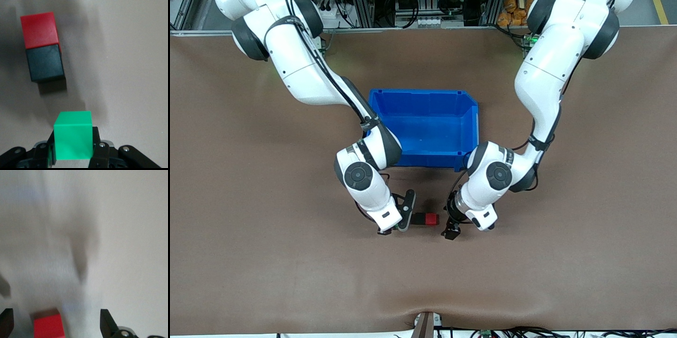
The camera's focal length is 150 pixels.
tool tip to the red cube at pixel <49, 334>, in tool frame Left 0.8cm, down 1.4cm, back 0.8cm
